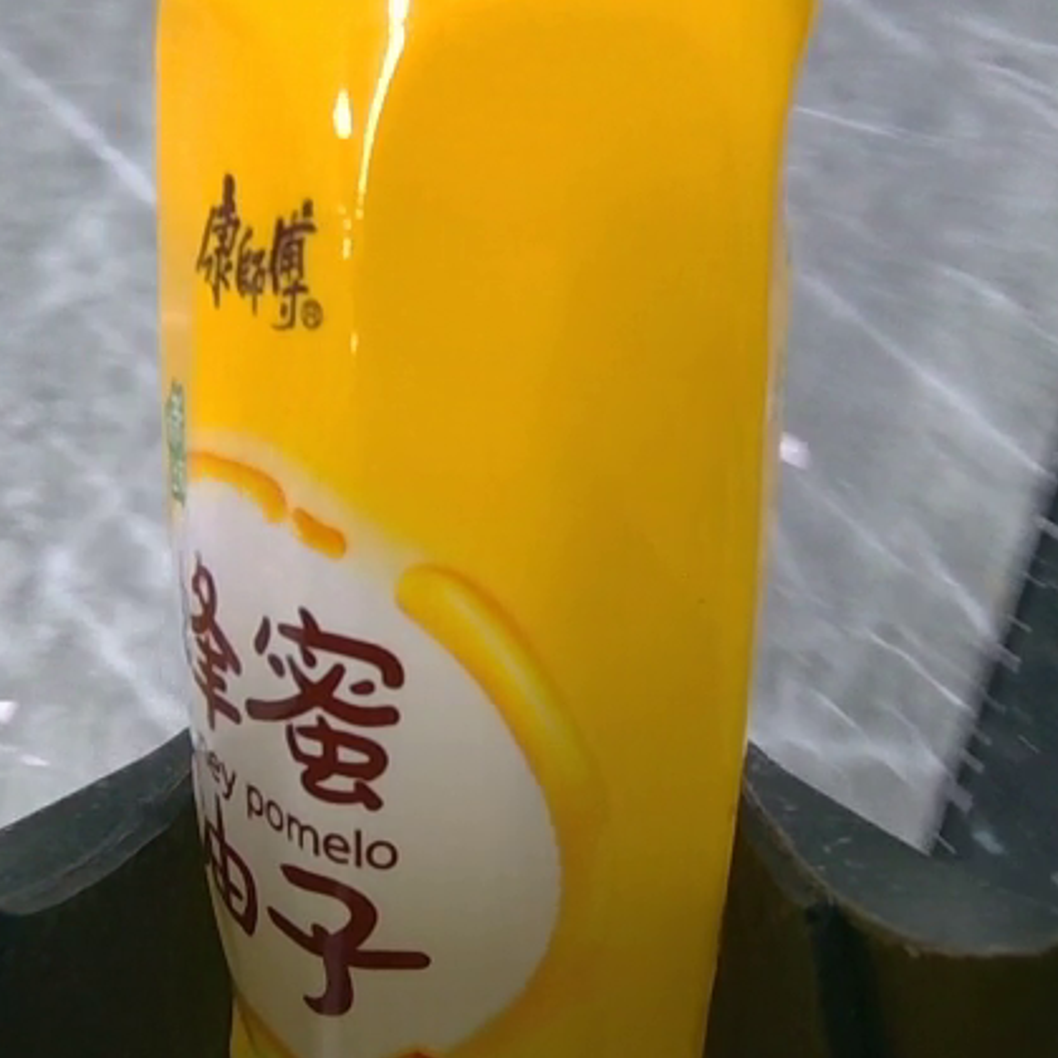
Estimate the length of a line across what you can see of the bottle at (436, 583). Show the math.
True span: about 4.3 cm
Edge pixels: (183, 583), (756, 583)
Apparent span = 756 - 183 = 573 px
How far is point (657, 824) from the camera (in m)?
0.08
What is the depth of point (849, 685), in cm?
27.5
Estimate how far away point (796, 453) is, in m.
0.29
